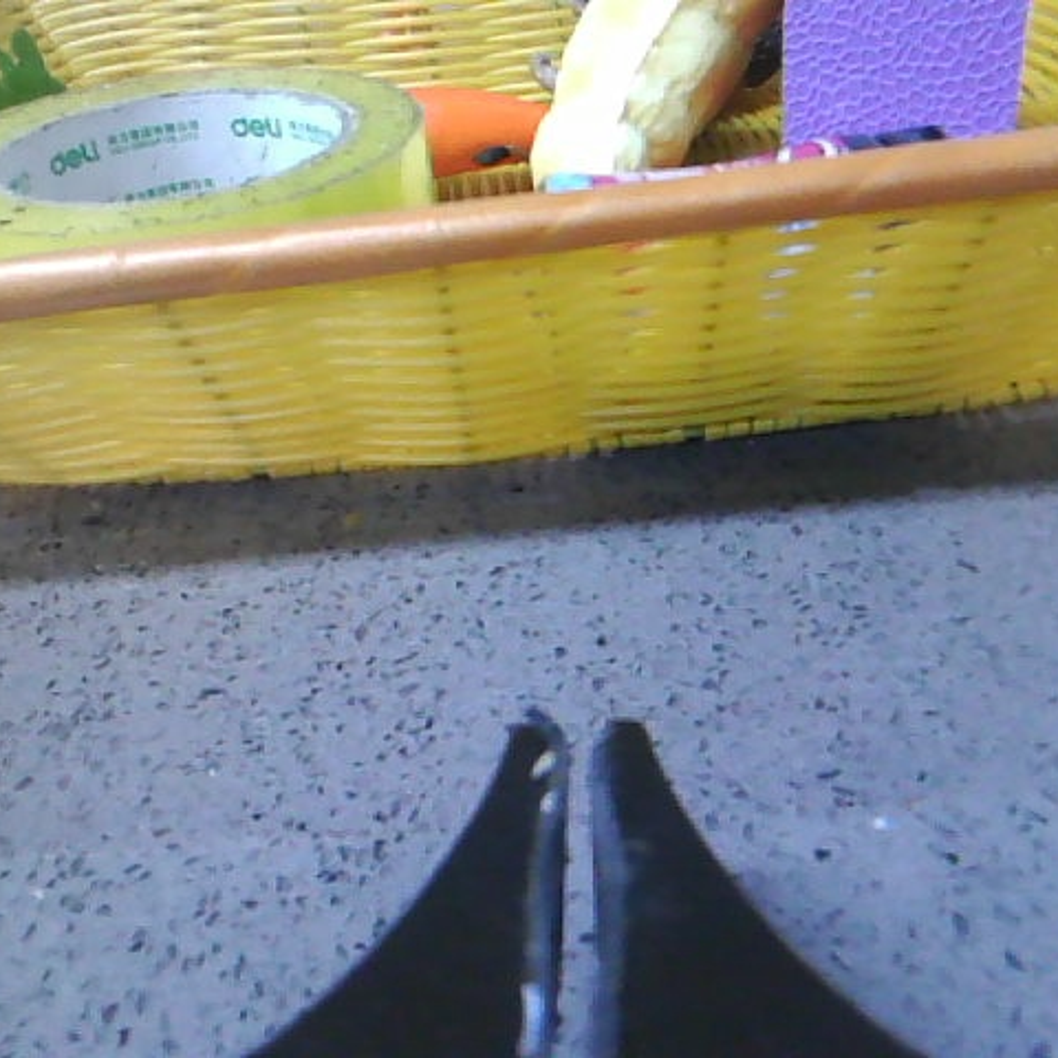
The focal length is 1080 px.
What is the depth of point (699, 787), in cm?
16.4
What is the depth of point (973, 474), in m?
0.221
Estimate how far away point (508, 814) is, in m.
0.093
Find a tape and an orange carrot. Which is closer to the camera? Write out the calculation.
Tape: pixel (192, 153), depth ≈ 28.2 cm
Orange carrot: pixel (477, 126), depth ≈ 32.9 cm
Comparison: 28.2 < 32.9
Answer: tape
